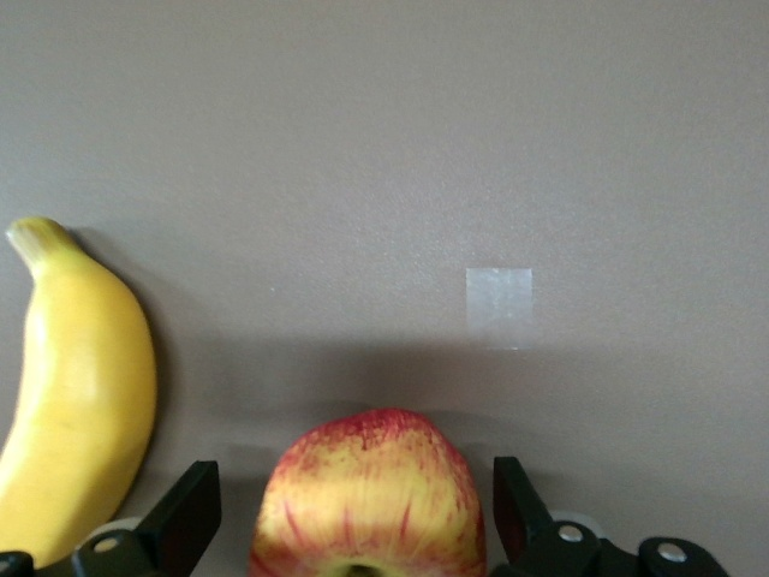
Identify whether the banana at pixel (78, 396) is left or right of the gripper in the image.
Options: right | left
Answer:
left
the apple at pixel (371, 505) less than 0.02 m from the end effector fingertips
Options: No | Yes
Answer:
No
